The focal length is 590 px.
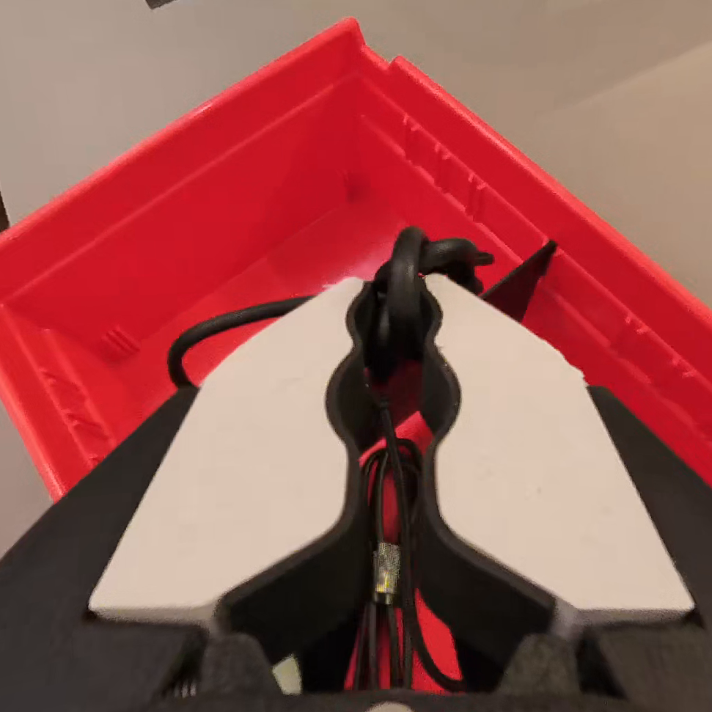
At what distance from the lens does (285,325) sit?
11.0cm

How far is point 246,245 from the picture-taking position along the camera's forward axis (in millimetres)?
333

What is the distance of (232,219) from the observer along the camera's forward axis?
0.31 m

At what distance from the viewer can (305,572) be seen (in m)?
0.07

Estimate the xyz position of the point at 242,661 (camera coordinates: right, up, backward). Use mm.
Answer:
(-11, -30, -60)

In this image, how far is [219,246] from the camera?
0.32 metres

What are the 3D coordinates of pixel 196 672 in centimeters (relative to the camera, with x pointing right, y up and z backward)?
(-1.6, -3.2, -6.3)

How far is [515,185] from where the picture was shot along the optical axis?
23.8 cm

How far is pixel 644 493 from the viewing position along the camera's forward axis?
0.243 ft

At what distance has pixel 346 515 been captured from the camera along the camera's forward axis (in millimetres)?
74

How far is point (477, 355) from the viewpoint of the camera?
100mm
